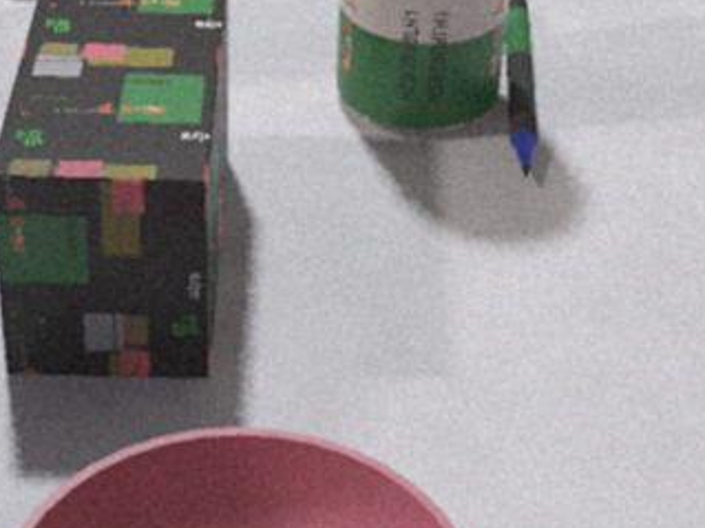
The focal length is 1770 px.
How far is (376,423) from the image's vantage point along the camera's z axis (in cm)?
55.7

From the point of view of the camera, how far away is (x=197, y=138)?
0.538 metres

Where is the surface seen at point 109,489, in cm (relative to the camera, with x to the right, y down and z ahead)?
(-6.7, 6.2, 48.9)

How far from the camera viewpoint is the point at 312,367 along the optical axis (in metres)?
0.576

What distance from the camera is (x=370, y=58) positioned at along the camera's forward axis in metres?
0.665

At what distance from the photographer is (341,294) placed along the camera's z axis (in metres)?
0.606

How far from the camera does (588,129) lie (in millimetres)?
692

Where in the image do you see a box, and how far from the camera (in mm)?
[113, 177], 520 mm

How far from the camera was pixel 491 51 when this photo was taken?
0.670m

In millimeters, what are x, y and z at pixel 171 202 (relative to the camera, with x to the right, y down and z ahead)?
(-54, -18, 525)

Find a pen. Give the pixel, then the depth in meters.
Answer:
[520,82], 0.697 meters

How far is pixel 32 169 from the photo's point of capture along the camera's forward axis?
0.522 m
